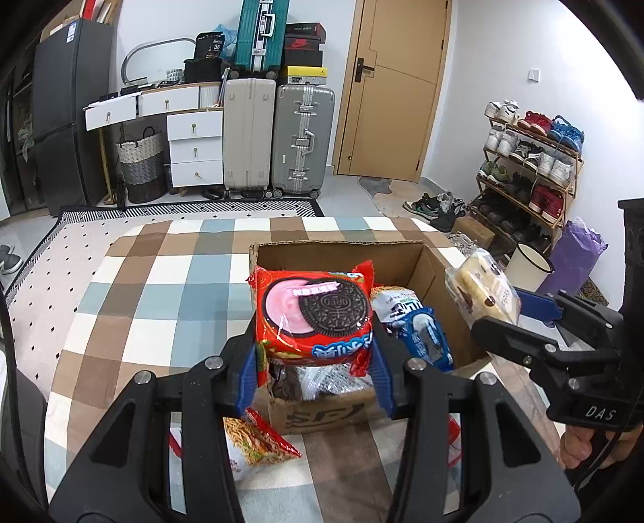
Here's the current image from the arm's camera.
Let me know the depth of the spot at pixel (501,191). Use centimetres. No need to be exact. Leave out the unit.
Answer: 133
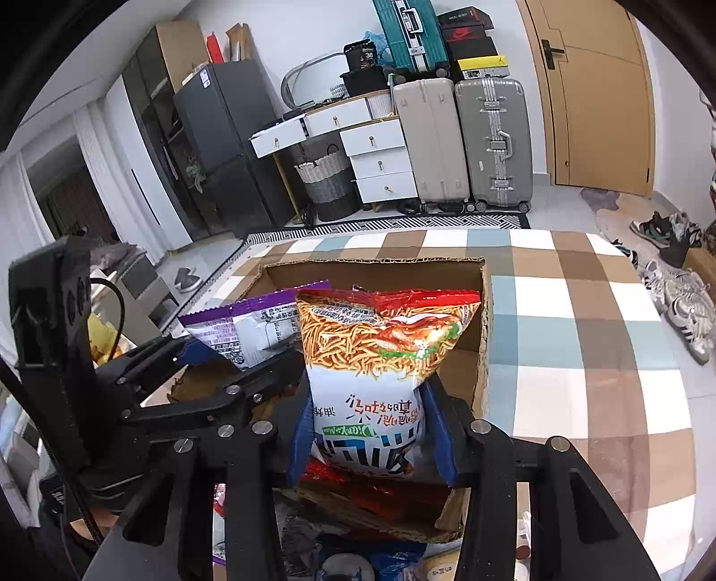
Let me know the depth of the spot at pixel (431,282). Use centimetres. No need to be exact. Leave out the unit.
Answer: 19
